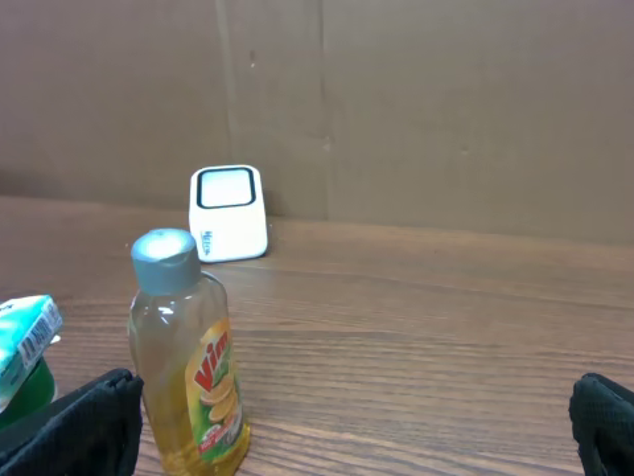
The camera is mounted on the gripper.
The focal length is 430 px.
If a wipe transition reveals the image starting from the right edge, is the gripper revealed after or before the yellow bottle near [178, 328]?
Before.
Suppose a toy car drives from the yellow bottle near [178, 328] straight to the photo's right side. Does it have to cross the middle of the photo?
Yes.
